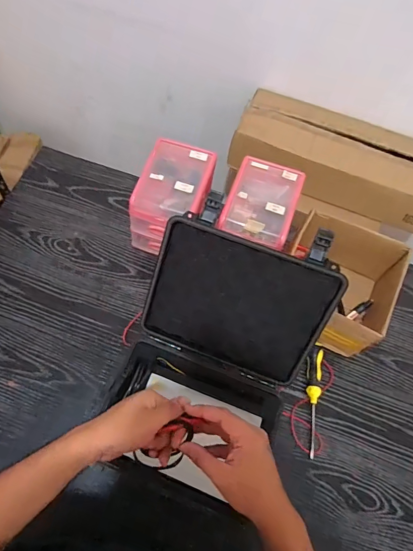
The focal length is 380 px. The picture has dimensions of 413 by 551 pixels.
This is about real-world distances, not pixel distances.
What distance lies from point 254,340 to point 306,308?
0.10 m

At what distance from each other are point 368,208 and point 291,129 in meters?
0.29

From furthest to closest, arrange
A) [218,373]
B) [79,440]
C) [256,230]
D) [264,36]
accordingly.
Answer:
1. [264,36]
2. [256,230]
3. [218,373]
4. [79,440]

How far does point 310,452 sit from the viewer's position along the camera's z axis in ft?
2.25

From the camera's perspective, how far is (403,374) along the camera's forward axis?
780 mm

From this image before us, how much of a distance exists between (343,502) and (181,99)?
1.22m

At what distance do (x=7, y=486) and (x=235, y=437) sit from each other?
0.838 ft

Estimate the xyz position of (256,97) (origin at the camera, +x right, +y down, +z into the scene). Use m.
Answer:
(0.131, -0.494, 1.131)

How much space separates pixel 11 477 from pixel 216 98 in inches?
52.42

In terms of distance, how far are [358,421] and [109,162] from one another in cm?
121.6

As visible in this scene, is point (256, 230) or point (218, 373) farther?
point (256, 230)

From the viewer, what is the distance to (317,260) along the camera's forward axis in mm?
576

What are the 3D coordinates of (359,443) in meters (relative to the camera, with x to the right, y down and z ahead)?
(0.281, 0.317, 0.715)

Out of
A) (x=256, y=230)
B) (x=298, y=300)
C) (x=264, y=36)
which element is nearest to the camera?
(x=298, y=300)

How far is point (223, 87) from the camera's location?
1.38 metres

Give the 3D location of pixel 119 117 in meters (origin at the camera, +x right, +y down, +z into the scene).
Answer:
(-0.326, -0.571, 1.403)

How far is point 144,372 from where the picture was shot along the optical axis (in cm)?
63.0

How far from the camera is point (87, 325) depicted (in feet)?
2.47

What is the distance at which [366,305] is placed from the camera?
0.80 metres

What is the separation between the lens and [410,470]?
709 mm

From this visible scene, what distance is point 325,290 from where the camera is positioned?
22.57 inches

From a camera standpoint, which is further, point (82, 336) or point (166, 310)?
point (82, 336)

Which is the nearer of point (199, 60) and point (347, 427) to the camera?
point (347, 427)
